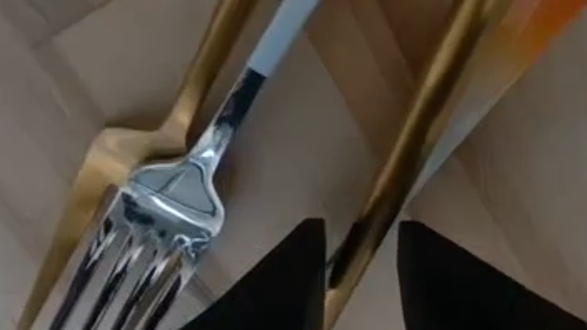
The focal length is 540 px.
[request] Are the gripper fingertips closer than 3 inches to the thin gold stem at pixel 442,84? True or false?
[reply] True.
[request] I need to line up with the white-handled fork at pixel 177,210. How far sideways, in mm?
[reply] 38 millimeters left.
